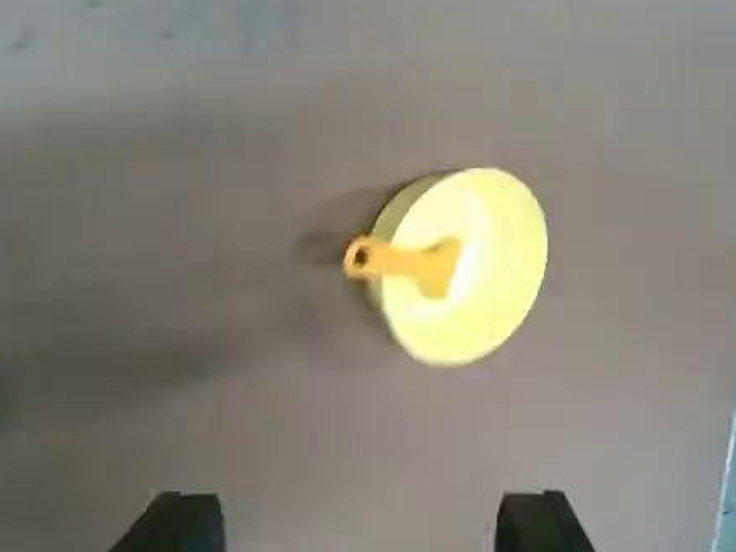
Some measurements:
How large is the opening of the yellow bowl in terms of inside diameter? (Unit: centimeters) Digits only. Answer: 11.2
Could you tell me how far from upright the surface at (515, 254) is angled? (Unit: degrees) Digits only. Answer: 18
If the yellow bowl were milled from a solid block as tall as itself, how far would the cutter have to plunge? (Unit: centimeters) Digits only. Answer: 4.3
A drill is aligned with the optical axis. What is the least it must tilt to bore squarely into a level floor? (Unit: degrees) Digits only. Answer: 33
